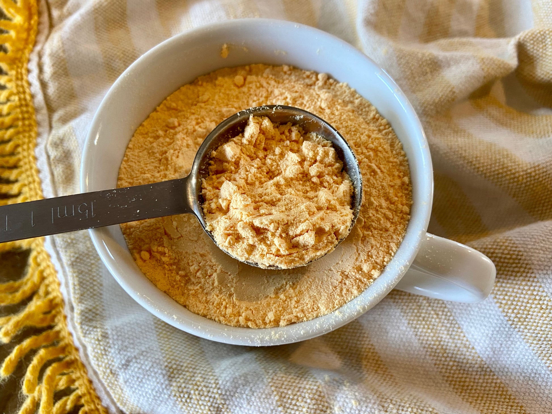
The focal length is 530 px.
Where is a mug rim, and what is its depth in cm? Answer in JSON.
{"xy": [298, 327], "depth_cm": 14.1}
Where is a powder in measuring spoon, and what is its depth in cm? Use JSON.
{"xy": [277, 196], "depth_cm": 14.1}
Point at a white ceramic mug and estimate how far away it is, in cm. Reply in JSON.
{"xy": [299, 52], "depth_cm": 16.2}
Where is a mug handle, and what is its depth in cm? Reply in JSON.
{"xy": [449, 271], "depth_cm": 14.4}
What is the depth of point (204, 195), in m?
0.145
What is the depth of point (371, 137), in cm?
15.5
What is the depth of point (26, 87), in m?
0.180
